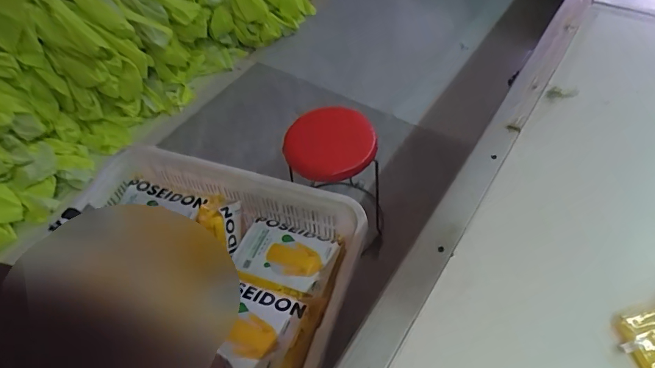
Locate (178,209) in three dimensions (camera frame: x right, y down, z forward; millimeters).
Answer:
(-436, 76, 1239)

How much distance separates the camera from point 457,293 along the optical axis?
20.80 inches

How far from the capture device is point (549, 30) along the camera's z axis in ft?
2.702

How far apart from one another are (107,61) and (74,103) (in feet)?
0.715

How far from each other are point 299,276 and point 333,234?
17.0 centimetres

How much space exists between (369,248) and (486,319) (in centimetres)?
94.5

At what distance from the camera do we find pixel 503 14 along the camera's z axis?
7.857ft

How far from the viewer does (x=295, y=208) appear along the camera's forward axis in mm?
1212

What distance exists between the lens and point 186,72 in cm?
184.3

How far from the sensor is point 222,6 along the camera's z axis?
1.816 metres

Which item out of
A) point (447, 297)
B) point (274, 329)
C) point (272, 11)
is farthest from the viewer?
point (272, 11)

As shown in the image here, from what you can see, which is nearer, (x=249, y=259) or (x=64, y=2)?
(x=249, y=259)

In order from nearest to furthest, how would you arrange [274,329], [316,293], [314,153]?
[274,329]
[316,293]
[314,153]

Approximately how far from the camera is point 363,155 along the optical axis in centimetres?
118.3

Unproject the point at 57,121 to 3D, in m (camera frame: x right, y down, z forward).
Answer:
(-1.010, -0.234, 1.582)

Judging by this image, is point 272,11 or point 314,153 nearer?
point 314,153

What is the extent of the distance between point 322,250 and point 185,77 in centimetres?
112.5

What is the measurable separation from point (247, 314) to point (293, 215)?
0.319 m

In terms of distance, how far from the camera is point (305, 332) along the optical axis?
1.002 metres

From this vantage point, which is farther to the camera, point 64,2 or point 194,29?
point 194,29

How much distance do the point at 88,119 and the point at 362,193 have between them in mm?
1099

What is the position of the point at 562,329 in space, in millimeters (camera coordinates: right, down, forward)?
(277, 172, 498)

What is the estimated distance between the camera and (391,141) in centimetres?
173.1
